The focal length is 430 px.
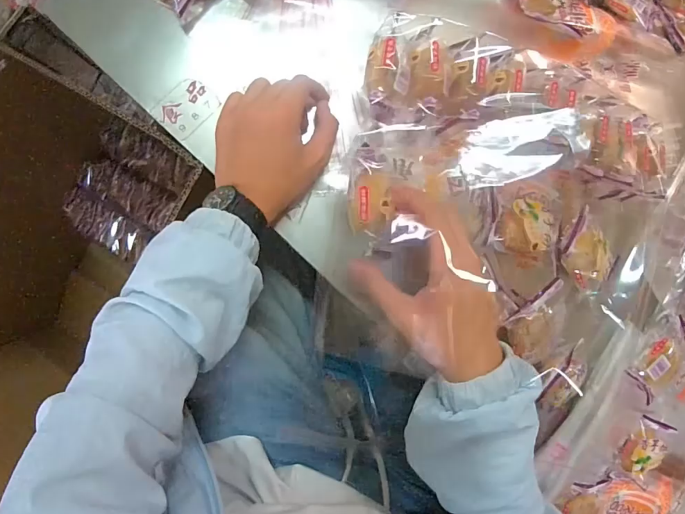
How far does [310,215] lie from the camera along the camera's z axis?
38.8 cm

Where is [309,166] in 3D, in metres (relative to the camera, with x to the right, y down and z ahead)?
(-0.027, -0.074, 0.341)

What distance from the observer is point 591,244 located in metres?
0.38

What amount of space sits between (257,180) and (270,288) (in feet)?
0.65

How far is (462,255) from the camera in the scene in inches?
14.81

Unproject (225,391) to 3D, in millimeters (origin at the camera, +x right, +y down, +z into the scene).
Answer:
(-132, 149, 452)

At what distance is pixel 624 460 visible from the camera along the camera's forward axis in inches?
15.28

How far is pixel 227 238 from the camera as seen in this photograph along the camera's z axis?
293 millimetres

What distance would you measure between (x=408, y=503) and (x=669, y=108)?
24.52 inches

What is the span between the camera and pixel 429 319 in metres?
0.30

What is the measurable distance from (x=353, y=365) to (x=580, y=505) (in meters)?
0.32

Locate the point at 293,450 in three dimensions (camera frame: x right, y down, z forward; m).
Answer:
(-0.056, 0.210, 0.432)

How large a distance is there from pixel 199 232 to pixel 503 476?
300 mm

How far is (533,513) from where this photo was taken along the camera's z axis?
29.4cm

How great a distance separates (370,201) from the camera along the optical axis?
32.8 centimetres

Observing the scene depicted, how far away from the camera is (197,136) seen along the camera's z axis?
37.1 centimetres

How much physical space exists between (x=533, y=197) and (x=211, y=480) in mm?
397
